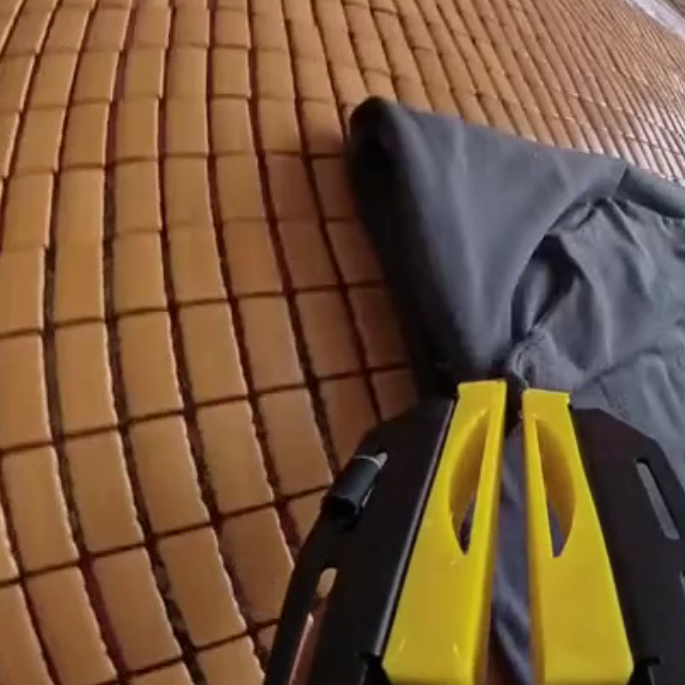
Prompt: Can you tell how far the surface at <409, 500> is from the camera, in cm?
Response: About 8.5 centimeters from the camera.

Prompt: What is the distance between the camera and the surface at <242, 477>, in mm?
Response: 179 millimeters from the camera.

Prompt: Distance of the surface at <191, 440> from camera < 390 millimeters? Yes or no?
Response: yes

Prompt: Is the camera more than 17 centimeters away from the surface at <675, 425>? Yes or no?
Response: yes

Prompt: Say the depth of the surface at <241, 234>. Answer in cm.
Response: 22.0 centimeters from the camera.

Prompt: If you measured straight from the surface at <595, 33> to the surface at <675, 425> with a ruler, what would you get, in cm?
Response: I get 53.7 centimeters.

